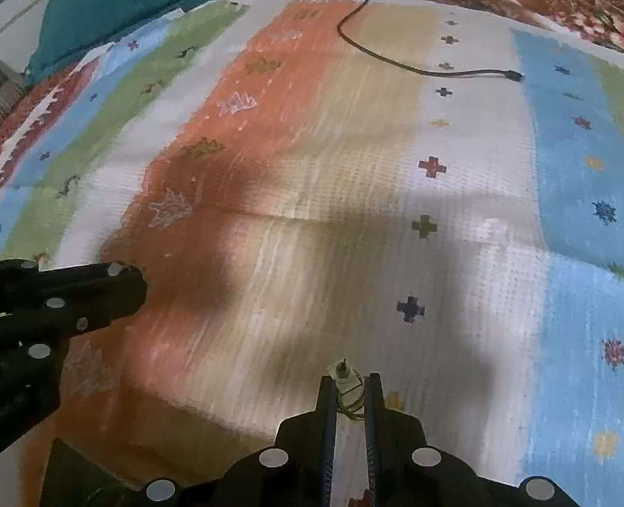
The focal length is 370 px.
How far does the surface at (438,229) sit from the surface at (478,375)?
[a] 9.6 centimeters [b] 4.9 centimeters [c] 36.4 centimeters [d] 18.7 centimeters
a
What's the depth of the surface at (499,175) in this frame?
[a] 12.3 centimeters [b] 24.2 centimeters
b
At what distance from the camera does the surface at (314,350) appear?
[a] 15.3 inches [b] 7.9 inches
b
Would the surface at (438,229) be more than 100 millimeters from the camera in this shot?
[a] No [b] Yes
b
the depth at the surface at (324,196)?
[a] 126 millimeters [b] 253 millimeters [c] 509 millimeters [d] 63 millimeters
b
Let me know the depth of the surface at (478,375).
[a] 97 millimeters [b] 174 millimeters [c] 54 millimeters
b
